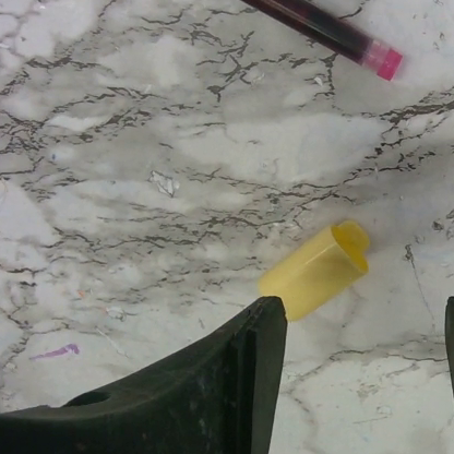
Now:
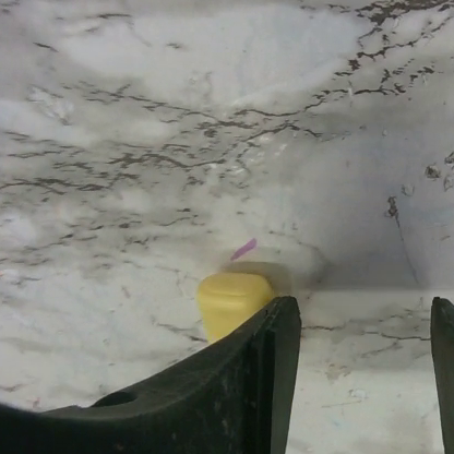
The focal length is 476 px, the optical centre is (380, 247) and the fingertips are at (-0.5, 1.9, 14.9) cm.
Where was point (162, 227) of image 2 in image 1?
[234, 271]
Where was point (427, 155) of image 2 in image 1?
[433, 213]
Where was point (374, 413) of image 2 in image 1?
[398, 428]
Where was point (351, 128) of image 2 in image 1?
[377, 195]
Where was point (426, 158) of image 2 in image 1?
[432, 215]
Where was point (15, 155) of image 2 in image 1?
[134, 220]
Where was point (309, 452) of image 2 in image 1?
out of view
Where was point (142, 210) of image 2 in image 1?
[220, 259]
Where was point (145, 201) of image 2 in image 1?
[223, 251]
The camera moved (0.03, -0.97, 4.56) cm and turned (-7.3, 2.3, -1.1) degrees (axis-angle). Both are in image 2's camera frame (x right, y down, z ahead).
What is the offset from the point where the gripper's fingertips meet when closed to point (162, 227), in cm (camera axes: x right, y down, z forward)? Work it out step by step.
In image 1: (234, 271)
Lens distortion: small
Corrected for the turn = (234, 271) rotated by (7.3, -2.3, 1.1) degrees = (213, 207)
Shift in x = 213 - 162 = 51 px
Pixels from centre = 213 - 380 = -167 px
Depth = (focal length * move right - pixels from centre * move ahead) / shift = (476 * 0.03 - (-167) * 4.56) / 51 = (14.28 - (-761.52)) / 51 = 775.8 / 51 = 15.2 cm
Right of the camera = (x - centre x) * depth / focal length = (162 - 380) * 15.2 / 476 = -7.0 cm
Down from the camera = (y - centre y) * depth / focal length = (227 - 247) * 15.2 / 476 = -0.6 cm
Offset = (right, down, depth) - fingertips = (-7.0, -0.6, 15.2) - (-0.5, 1.9, 14.9) = (-6.5, -2.5, 0.3) cm
Is that point where the fingertips would close? no
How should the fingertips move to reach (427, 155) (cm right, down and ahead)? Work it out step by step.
In image 1: (433, 213)
Lens distortion: small
Corrected for the turn = (433, 213) rotated by (7.3, -2.3, 1.1) degrees = (416, 152)
Shift in x = 416 - 427 = -11 px
Pixels from centre = 416 - 380 = 36 px
Depth = (focal length * move right - pixels from centre * move ahead) / shift = (476 * 0.03 - 36 * 4.56) / (-11) = (14.28 - 164.16) / (-11) = -149.88 / (-11) = 13.6 cm
Right of the camera = (x - centre x) * depth / focal length = (427 - 380) * 13.6 / 476 = 1.3 cm
Down from the camera = (y - centre y) * depth / focal length = (155 - 247) * 13.6 / 476 = -2.6 cm
Offset = (right, down, depth) - fingertips = (1.3, -2.6, 13.6) - (-0.5, 1.9, 14.9) = (1.8, -4.5, -1.3) cm
Is that point where the fingertips would close? no
